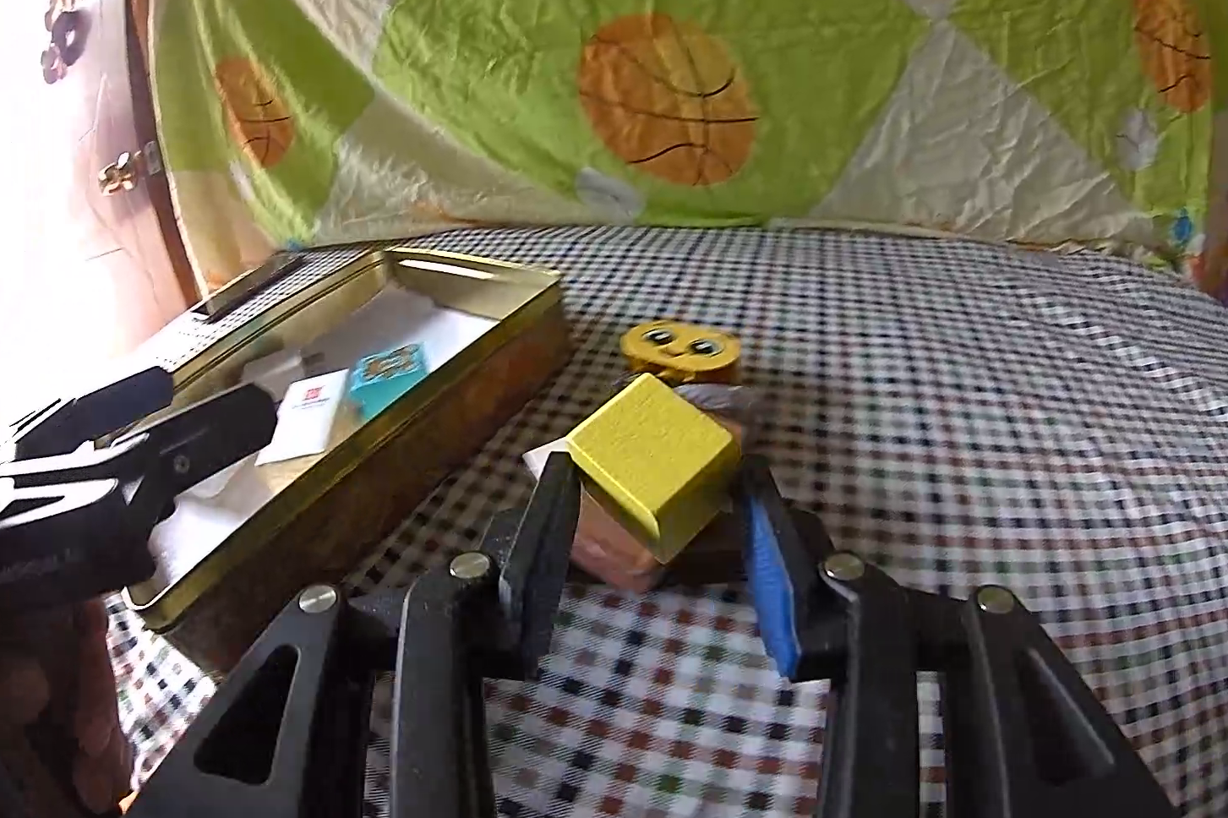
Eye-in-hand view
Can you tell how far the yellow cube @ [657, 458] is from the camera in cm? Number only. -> 10.2
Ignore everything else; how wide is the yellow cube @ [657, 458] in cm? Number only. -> 3.3
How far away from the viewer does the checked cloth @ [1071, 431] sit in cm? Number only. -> 21.1
